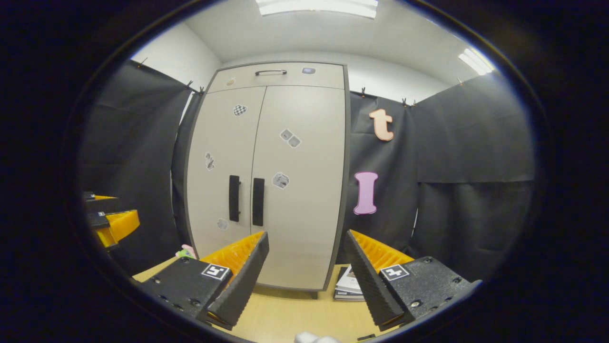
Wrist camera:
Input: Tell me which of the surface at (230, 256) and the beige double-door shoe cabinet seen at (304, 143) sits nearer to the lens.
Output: The surface at (230, 256)
